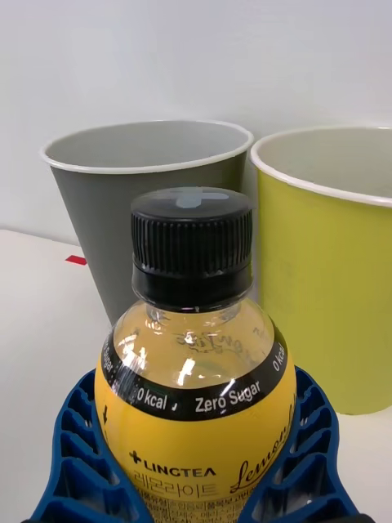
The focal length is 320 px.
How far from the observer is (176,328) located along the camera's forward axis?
3.60 inches

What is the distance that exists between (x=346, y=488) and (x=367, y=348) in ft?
0.382

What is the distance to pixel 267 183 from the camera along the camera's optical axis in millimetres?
231

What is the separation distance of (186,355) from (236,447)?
2.7cm

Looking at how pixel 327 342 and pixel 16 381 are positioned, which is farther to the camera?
pixel 16 381

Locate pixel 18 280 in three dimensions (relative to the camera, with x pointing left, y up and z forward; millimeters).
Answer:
(286, -26, 523)

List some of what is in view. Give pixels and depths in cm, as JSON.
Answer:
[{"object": "bottle", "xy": [194, 360], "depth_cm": 8.8}, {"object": "green bin", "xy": [334, 262], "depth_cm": 21.2}, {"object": "gray bin", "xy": [122, 197], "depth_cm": 25.1}]

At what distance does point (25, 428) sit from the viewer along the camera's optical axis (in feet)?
1.016

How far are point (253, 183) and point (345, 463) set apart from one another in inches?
11.92

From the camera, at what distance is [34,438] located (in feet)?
0.986

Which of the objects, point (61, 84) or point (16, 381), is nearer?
point (16, 381)

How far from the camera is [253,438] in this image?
87mm

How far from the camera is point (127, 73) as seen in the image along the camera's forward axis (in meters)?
0.397

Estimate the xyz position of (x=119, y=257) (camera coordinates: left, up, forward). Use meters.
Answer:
(0.069, 0.006, 0.303)

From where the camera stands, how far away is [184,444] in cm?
8.3

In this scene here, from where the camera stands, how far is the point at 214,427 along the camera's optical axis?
0.083 metres

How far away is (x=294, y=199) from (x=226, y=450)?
16.5cm

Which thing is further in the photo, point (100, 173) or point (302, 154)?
point (302, 154)
